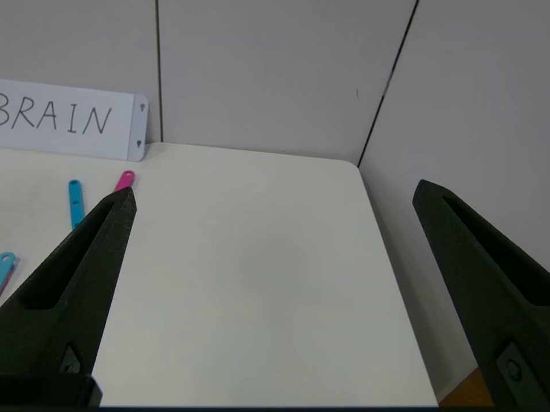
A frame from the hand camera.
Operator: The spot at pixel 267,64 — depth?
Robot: Looks like 63.7 centimetres.
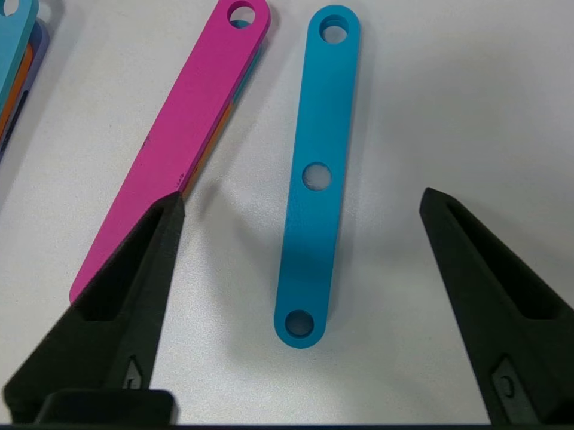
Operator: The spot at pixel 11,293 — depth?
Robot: Looks like 14.9 centimetres.
